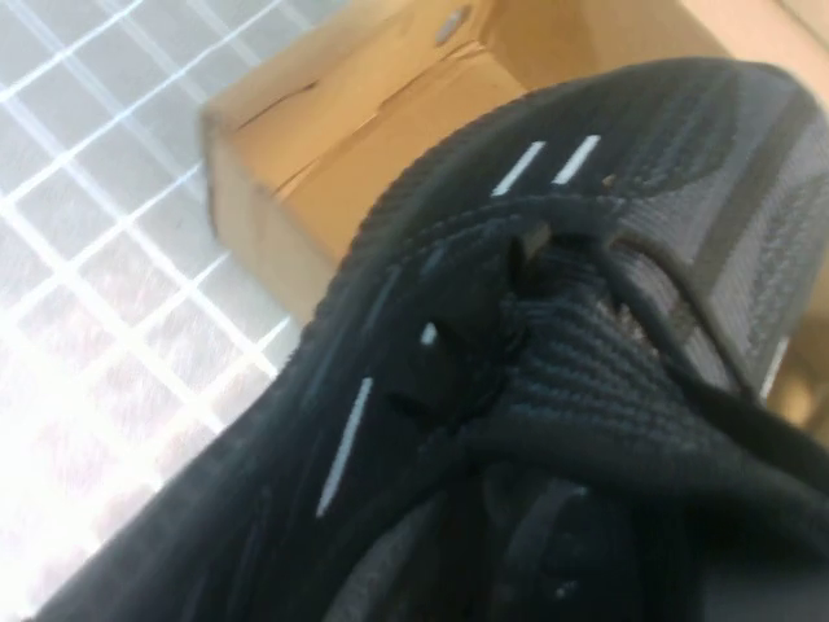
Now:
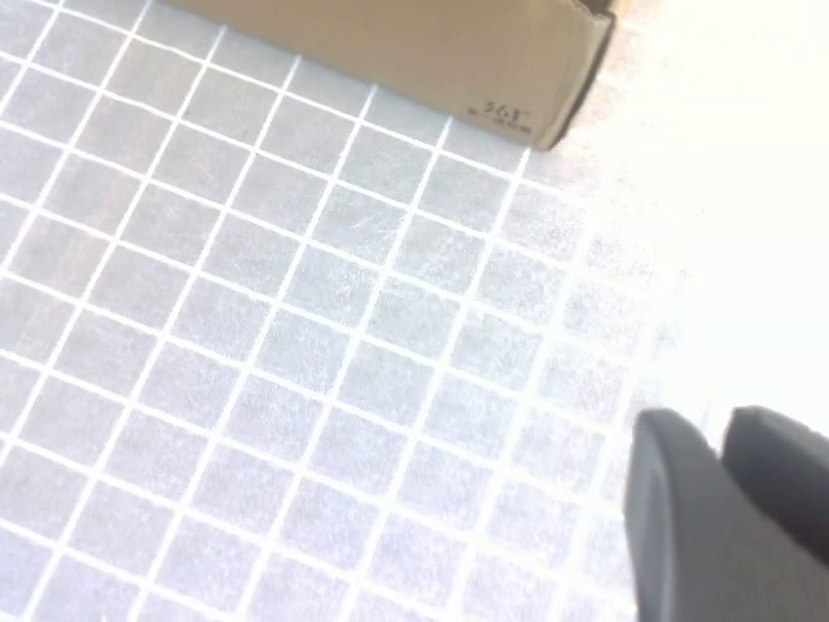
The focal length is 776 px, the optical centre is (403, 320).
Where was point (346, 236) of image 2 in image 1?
out of view
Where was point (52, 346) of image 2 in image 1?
out of view
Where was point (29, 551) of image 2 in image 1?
out of view
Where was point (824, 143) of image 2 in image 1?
out of view
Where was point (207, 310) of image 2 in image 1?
out of view
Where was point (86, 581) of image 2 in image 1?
out of view
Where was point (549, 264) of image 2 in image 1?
out of view
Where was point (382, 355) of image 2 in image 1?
out of view
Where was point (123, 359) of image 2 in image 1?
out of view
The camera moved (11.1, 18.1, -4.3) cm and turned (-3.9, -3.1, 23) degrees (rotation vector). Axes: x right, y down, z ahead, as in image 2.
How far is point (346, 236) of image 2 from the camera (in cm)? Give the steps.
Same point in image 1: out of view, so can't triangulate
Estimated depth ≈ 43.6 cm
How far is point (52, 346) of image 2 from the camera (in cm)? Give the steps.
Same point in image 1: out of view, so can't triangulate
Estimated depth ≈ 41.7 cm
